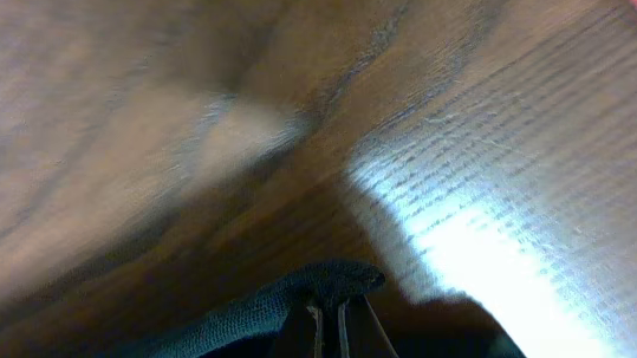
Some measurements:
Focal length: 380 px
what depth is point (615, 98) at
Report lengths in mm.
104 millimeters.
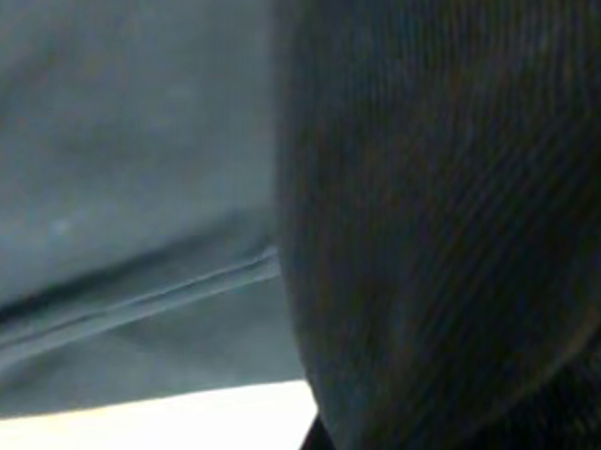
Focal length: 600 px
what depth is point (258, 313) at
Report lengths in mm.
218 millimeters.
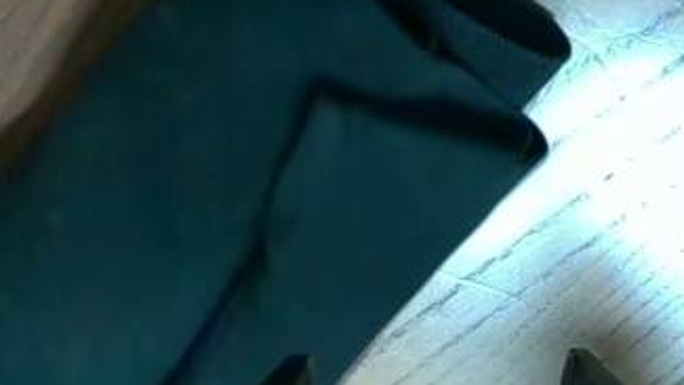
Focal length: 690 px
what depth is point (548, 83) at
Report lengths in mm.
176 millimeters.
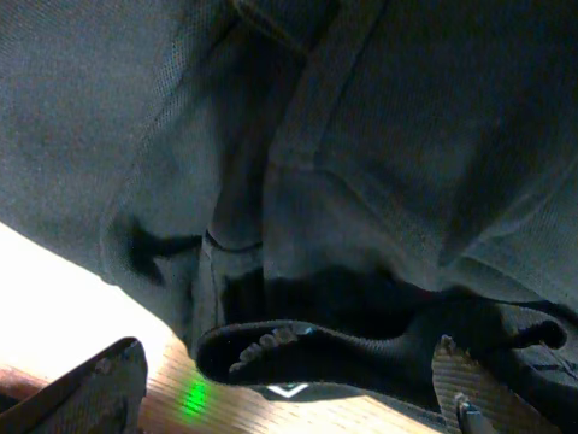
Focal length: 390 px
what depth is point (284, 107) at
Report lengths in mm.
108 millimeters.
